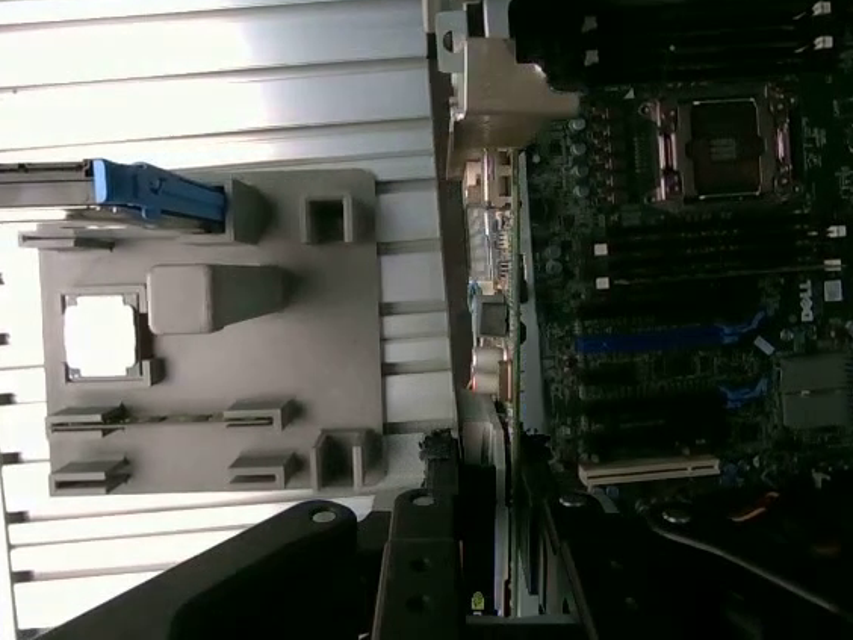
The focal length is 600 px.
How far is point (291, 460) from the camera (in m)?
0.38
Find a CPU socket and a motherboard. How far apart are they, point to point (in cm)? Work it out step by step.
CPU socket: pixel (720, 152), depth ≈ 36.8 cm
Motherboard: pixel (734, 232), depth ≈ 37.3 cm
Offset in the image plane ≈ 5.1 cm
Depth offset = 37.3 − 36.8 = 0.5 cm
Total distance = √(offset in the image plane² + depth offset²) = √(5.1² + 0.5²) = 5.1 cm
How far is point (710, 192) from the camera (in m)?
0.37
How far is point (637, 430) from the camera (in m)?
0.38
